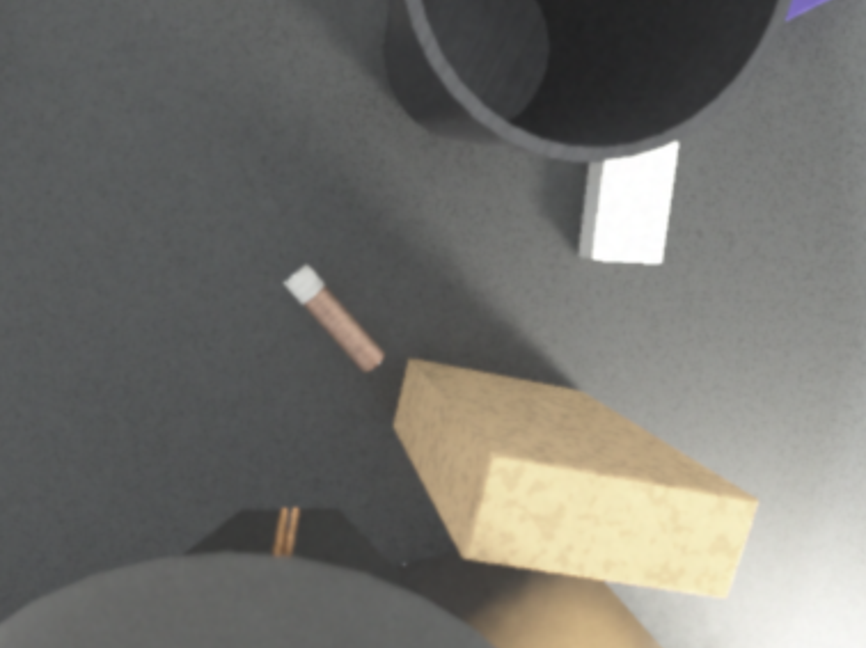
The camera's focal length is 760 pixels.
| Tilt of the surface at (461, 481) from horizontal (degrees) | 90 |
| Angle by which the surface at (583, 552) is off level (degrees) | 0 |
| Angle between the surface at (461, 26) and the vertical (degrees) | 90 |
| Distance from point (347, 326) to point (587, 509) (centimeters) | 11.6 |
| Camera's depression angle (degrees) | 75 |
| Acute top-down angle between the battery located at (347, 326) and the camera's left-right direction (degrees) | 50 |
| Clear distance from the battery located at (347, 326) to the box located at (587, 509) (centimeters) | 1.0 |
